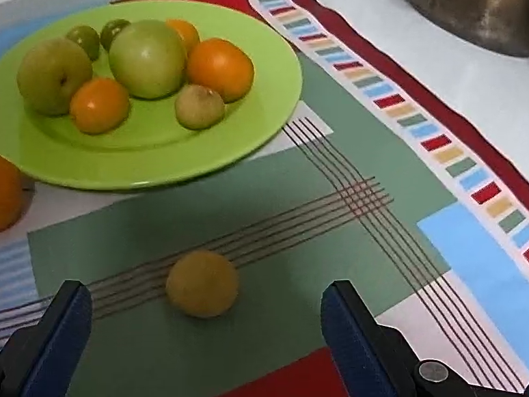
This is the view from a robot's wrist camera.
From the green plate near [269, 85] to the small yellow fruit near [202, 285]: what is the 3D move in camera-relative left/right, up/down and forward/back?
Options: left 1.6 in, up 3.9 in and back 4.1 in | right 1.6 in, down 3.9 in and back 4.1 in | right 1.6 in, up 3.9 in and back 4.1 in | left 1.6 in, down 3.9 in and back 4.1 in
left 1.6 in, down 3.9 in and back 4.1 in
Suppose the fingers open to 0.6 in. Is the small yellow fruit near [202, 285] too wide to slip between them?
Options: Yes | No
Yes
